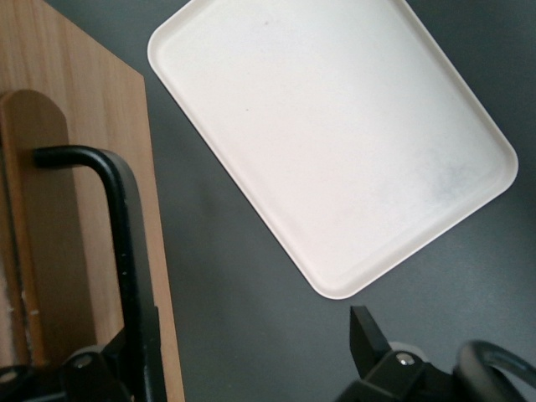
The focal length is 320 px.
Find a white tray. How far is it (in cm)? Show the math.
Pixel: (330, 105)
Opposite edges: (234, 179), (430, 35)
Span in the image = sqrt((430 - 234)^2 + (179 - 35)^2) = 243 px
Actual span ≈ 27.0 cm
Distance = focal length * actual span / span in the image = 320 * 27.0 / 243 = 35.6 cm
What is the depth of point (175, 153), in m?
0.386
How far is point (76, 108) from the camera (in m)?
0.152
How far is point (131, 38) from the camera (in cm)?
38.0
